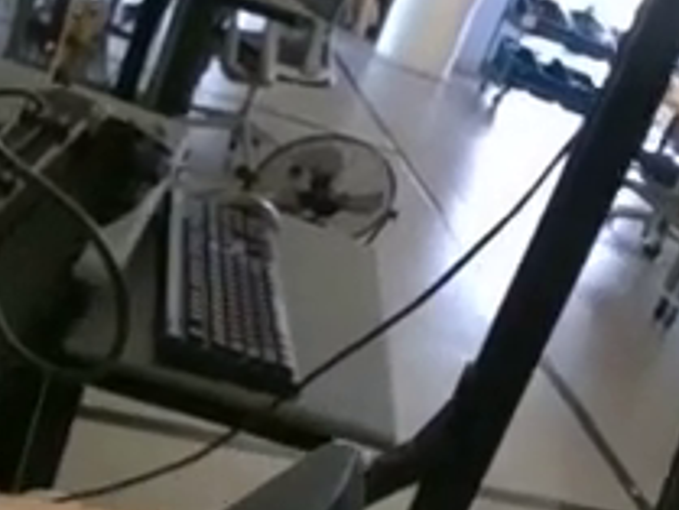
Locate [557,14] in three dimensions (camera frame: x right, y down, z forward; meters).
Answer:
(1.191, -1.301, 5.653)

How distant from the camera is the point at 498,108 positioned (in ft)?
18.828

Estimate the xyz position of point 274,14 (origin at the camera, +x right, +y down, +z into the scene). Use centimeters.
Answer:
(-20.2, -79.6, 358.3)

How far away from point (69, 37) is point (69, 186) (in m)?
3.089

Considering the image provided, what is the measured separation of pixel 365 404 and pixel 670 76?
1.874ft

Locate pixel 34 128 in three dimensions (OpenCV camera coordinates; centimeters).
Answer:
(-18.4, -7.7, 67.6)

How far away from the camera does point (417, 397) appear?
3.329m

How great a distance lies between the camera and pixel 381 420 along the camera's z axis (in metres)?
1.121

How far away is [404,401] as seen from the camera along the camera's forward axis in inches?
128.46

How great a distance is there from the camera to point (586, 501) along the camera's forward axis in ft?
10.177

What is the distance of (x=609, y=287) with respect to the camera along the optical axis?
5109mm

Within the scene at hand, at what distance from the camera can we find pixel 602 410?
12.411 feet

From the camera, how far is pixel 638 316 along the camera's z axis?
4.965m

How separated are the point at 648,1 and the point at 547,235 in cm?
16.9

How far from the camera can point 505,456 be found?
319.5cm
